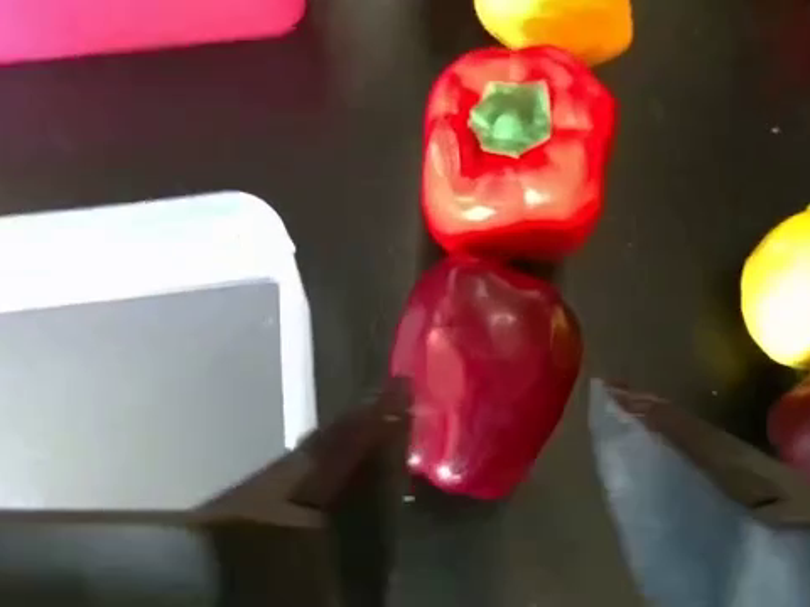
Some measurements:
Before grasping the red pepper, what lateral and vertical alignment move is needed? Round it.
1cm right and 4cm up in the gripper's own frame.
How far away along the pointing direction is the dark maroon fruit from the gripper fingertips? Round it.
It's 5cm.
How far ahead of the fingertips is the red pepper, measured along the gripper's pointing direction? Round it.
10cm forward.
